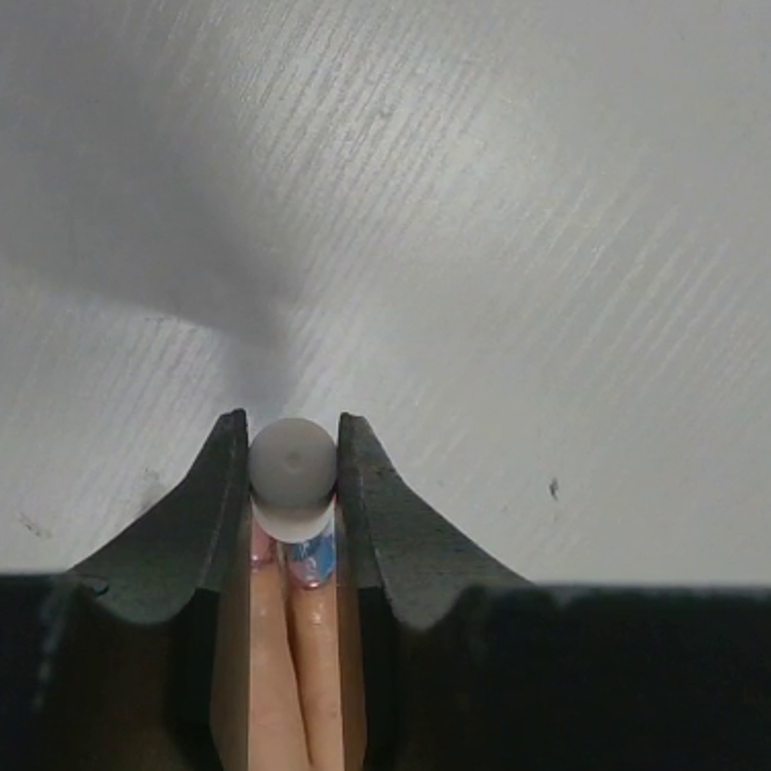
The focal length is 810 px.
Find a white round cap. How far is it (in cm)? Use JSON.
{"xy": [292, 454], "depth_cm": 13.0}
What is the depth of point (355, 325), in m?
0.173
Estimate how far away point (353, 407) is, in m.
0.184
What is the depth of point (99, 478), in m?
0.181
